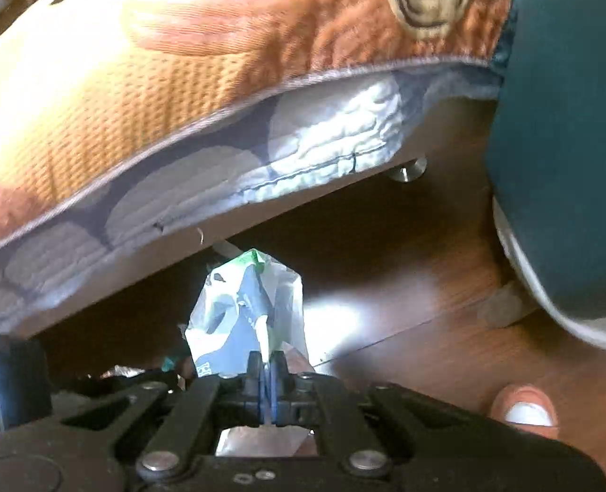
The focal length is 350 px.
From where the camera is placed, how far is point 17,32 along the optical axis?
0.17 m

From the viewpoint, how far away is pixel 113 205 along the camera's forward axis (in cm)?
19.6

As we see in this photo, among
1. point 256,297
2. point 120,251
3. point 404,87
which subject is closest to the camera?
point 256,297

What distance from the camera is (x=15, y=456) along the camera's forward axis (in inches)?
1.53

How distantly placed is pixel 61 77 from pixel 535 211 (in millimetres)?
317

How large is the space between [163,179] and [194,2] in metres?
0.11

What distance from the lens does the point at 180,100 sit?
0.518 feet

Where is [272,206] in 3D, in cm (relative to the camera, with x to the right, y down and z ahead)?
(-2.3, -3.1, 27.2)

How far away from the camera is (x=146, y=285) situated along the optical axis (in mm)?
508

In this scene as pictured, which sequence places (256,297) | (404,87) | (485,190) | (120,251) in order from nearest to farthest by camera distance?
(256,297), (404,87), (120,251), (485,190)

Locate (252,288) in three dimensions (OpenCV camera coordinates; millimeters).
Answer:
(-24, 20, 165)

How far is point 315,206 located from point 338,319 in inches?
6.39

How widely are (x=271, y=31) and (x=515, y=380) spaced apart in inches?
17.95

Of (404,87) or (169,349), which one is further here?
(169,349)

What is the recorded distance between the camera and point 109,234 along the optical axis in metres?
0.22

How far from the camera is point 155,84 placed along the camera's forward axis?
0.485ft

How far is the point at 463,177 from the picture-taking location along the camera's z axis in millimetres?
471

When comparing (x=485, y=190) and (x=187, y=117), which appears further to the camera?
(x=485, y=190)

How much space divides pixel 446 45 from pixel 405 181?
315mm

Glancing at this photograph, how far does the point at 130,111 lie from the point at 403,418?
0.17 m

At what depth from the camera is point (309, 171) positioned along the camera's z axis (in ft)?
0.72

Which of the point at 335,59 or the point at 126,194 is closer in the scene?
the point at 335,59

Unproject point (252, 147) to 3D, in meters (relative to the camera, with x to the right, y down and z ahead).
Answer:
(-0.029, -0.059, 0.202)
